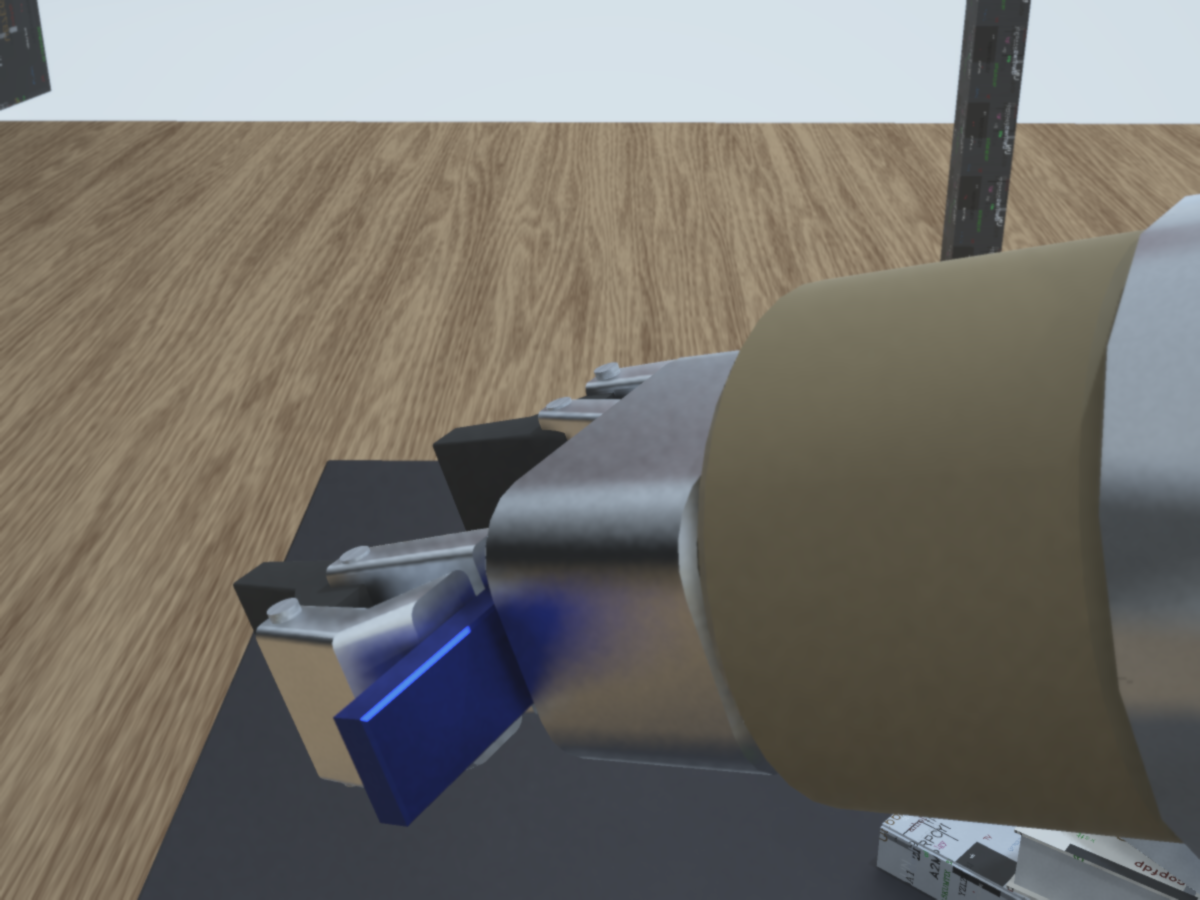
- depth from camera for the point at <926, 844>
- About 48.5 centimeters.
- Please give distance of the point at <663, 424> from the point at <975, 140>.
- They're about 143.5 centimeters apart.
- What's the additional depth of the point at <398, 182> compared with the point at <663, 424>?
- About 368.4 centimeters.
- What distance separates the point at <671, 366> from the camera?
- Roughly 22.4 centimeters.
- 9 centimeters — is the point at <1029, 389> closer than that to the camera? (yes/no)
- no
